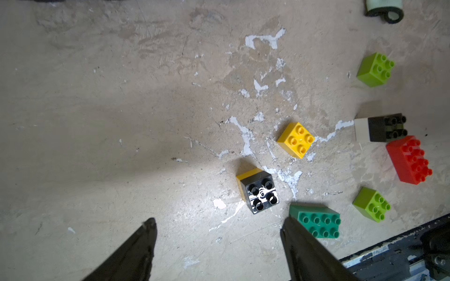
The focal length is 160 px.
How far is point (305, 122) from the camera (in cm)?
22.3
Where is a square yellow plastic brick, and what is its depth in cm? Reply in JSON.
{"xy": [296, 139], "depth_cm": 19.4}
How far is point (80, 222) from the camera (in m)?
0.173
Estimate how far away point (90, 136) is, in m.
0.174
